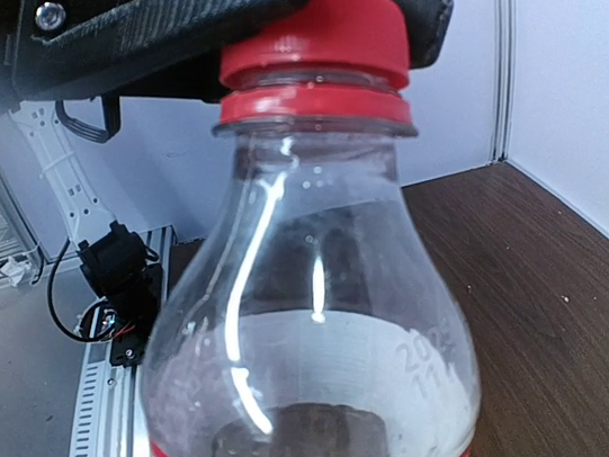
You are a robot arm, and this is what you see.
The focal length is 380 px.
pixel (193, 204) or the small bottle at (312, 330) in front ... The small bottle at (312, 330).
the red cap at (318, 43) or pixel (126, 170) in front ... The red cap at (318, 43).
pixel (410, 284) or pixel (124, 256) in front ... Pixel (410, 284).
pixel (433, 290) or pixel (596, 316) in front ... Pixel (433, 290).
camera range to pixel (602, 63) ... 44.1 cm.
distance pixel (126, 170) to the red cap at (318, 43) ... 64.9 cm.
